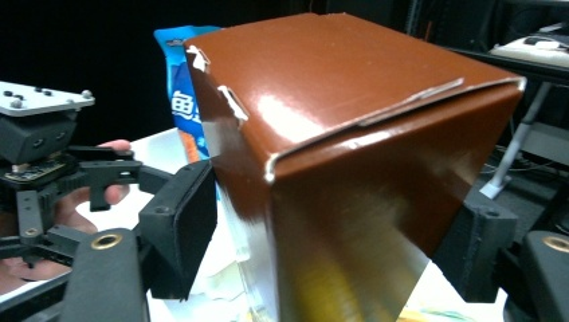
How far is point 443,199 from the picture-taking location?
0.063 metres

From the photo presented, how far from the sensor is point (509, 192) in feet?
4.920

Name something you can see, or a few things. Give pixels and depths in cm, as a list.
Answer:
- box (349, 167): 4.2 cm
- pouch (175, 87): 43.1 cm

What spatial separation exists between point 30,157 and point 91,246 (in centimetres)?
20.0

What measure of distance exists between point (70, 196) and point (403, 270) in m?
0.273

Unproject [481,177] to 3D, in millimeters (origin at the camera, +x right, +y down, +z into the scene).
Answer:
(1096, 96, 1611)

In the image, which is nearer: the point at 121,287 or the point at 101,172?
the point at 121,287

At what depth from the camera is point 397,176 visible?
0.162ft

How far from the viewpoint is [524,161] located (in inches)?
62.88

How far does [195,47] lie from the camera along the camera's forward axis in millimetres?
70

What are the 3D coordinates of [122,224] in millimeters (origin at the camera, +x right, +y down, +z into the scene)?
(-234, 93, 421)

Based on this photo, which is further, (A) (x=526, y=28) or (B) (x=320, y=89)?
(A) (x=526, y=28)

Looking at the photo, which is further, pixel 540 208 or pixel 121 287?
pixel 540 208

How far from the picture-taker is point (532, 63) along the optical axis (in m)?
0.816

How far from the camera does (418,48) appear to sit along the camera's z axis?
61 mm

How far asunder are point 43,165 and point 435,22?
2.034 meters

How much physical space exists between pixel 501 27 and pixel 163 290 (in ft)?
6.236

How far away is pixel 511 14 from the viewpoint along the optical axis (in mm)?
1385
